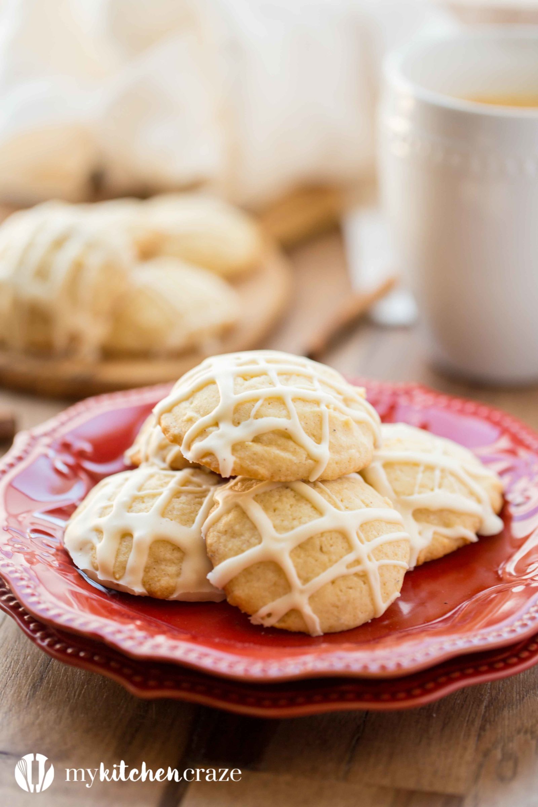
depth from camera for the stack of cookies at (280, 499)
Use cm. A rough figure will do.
39 centimetres
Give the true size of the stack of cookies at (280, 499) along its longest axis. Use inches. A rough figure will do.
5 inches
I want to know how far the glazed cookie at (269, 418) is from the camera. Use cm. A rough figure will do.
39 centimetres
